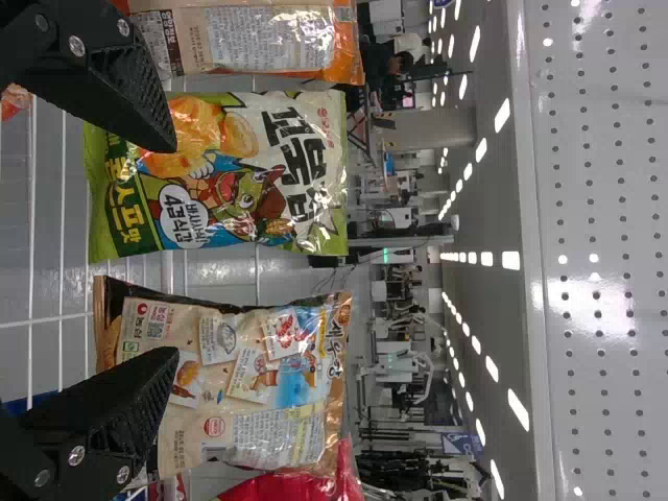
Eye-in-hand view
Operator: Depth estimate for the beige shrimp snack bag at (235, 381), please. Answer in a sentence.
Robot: It's about 0.310 meters away.
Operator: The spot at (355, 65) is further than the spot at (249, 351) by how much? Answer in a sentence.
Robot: I'd say 0.100 meters.
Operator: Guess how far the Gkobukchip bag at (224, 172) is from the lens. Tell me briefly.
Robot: Maybe 0.331 meters.
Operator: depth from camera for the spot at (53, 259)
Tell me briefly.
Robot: About 0.288 meters from the camera.
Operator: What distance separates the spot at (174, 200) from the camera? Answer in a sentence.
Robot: Its depth is about 0.317 meters.
